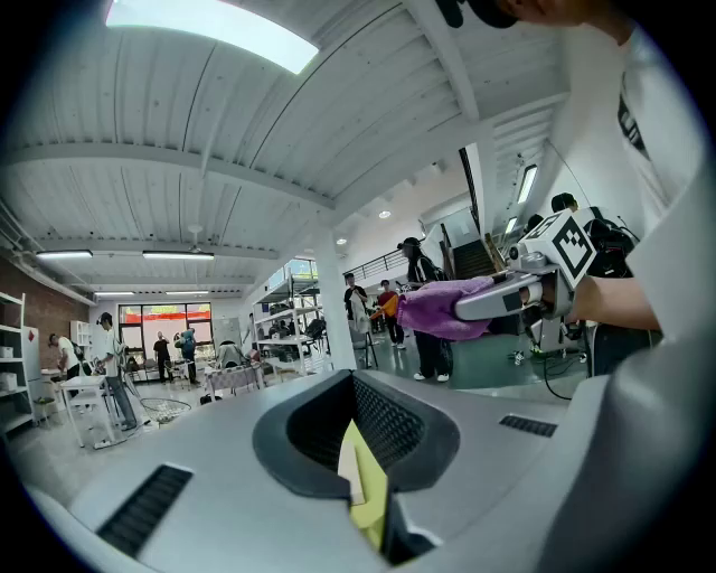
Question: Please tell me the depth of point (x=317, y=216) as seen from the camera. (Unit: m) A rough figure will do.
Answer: 2.5

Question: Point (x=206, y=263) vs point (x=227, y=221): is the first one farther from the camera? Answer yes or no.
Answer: Yes.

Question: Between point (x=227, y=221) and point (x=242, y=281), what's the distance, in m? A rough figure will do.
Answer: 2.8

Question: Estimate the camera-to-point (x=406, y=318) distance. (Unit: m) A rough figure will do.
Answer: 0.2

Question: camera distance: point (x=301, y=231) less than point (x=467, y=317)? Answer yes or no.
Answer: No.

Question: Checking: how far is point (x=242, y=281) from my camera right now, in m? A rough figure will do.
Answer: 4.4

